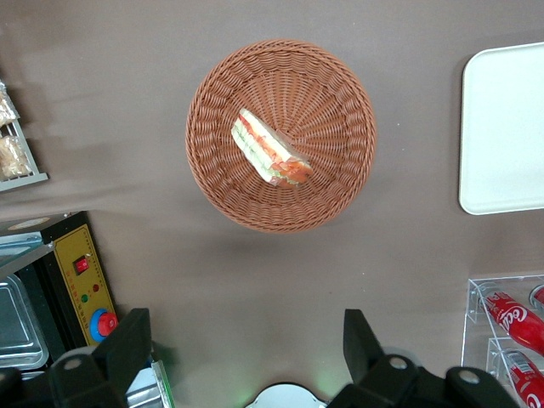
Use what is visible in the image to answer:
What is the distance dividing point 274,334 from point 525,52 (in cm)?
64.5

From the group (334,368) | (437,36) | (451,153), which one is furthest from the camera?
(334,368)

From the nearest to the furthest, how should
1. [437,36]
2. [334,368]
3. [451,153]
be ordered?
1. [437,36]
2. [451,153]
3. [334,368]

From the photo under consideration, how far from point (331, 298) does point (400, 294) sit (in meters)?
0.132

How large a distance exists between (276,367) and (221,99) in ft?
1.764

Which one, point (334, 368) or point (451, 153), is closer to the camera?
point (451, 153)

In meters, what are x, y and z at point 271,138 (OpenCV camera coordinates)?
(-0.004, -0.099, 0.465)

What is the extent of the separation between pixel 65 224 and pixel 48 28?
0.318 metres

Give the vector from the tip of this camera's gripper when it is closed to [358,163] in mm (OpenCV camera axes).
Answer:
(144, -123, 354)

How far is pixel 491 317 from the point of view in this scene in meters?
0.571

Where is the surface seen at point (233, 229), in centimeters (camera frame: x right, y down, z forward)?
(-7.5, 3.8, 60.6)

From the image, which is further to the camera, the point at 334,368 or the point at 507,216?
the point at 334,368

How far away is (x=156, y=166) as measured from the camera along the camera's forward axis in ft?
1.906

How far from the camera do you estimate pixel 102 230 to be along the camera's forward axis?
2.033 feet

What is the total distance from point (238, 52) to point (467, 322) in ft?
2.096

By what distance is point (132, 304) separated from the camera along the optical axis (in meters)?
0.661

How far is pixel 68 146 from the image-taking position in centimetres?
57.9

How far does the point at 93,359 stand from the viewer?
11.1 cm

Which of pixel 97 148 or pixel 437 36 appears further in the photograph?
pixel 97 148

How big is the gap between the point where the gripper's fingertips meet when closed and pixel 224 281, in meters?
0.489

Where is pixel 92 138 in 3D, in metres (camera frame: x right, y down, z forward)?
(-0.318, -0.123, 0.573)

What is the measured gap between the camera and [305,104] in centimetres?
53.0

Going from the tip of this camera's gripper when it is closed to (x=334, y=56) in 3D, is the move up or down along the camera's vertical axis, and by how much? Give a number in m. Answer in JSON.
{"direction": "up", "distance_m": 0.270}

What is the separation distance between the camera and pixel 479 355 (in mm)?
653

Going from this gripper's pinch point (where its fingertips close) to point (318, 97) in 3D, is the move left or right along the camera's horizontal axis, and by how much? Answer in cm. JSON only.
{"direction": "right", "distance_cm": 8.2}

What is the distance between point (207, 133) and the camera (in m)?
0.536

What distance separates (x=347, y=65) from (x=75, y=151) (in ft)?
1.605
